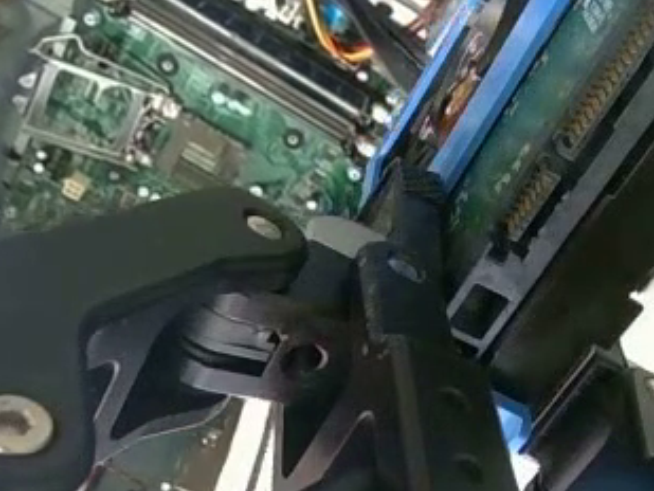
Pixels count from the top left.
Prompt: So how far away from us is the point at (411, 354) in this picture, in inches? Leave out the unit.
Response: 3.6

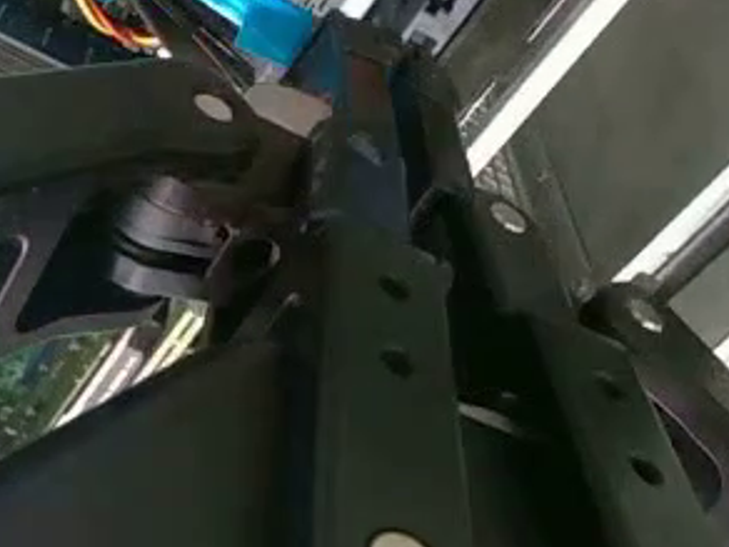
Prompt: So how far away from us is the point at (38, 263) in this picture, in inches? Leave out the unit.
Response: 3.8

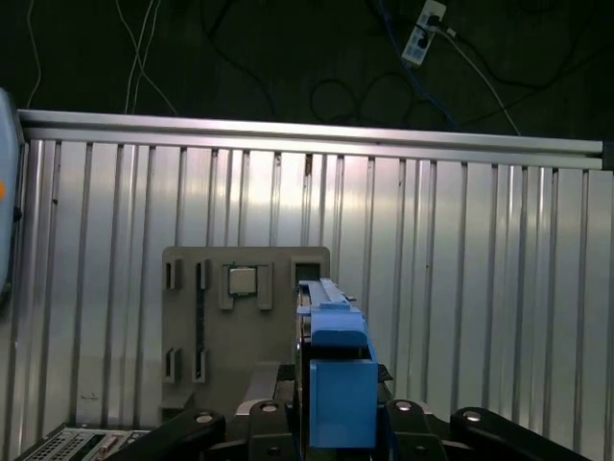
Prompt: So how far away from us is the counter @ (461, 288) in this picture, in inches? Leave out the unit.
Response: 19.1

